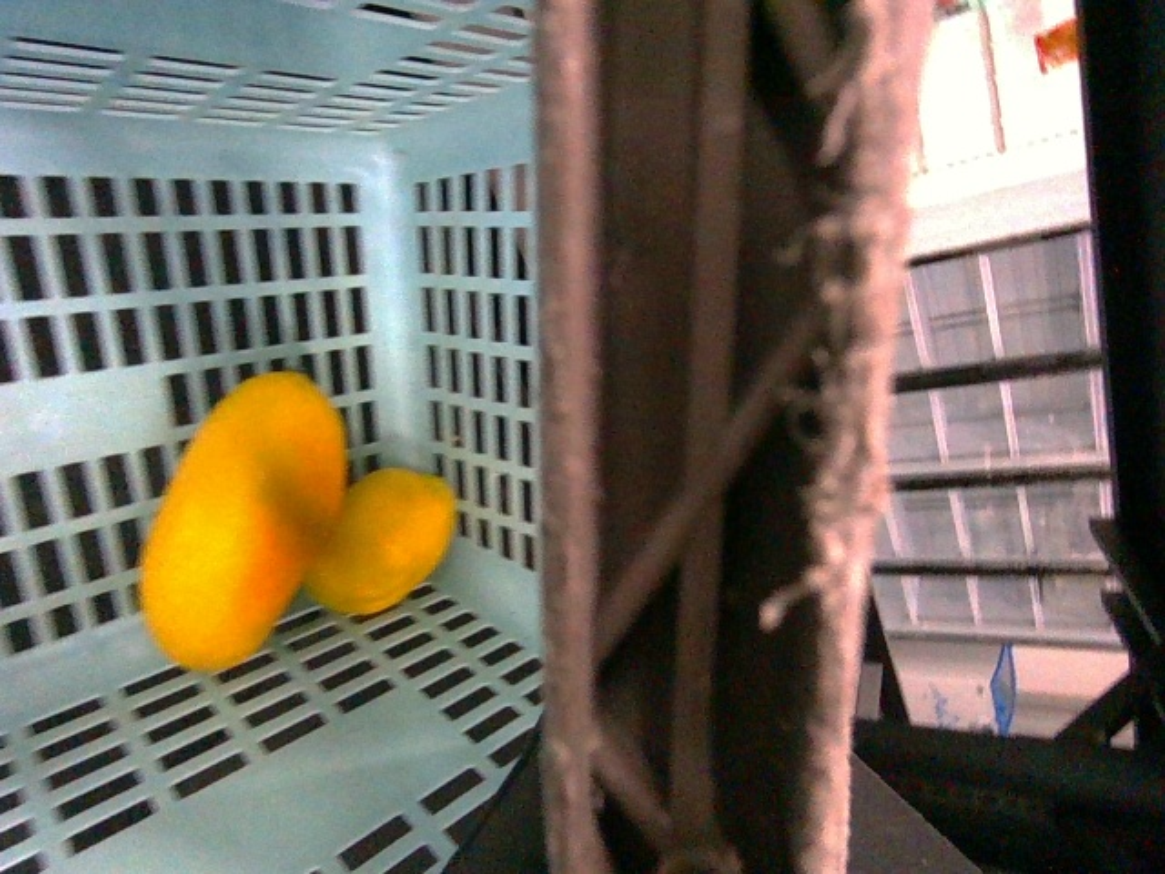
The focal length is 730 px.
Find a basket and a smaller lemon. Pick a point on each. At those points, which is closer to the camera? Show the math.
Basket: pixel (252, 186), depth ≈ 29.8 cm
Smaller lemon: pixel (394, 528), depth ≈ 32.9 cm
Compare the depths: 29.8 < 32.9
Closer to the camera: basket
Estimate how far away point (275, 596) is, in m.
0.276
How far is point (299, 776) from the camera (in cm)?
25.7
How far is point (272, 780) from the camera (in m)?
0.256
